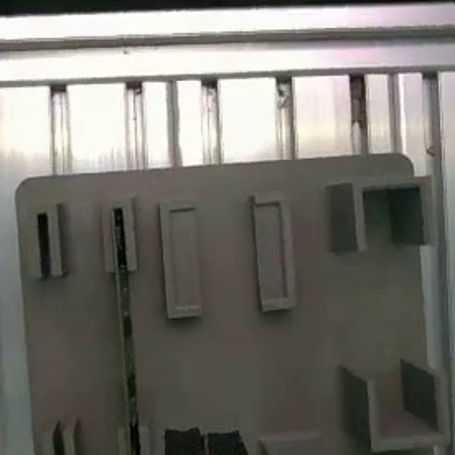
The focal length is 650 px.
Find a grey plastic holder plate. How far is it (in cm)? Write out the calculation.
Pixel: (274, 269)
Edge pixels: (31, 362), (424, 335)
Size in pixels = sqrt((424 - 31)**2 + (362 - 335)**2) = 394 px
True size ~ 20.5 cm
Depth = focal length * true size / size in pixels = 650 * 20.5 / 394 = 33.8 cm
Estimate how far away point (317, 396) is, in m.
0.34
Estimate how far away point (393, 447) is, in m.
0.30
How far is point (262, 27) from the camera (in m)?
0.34
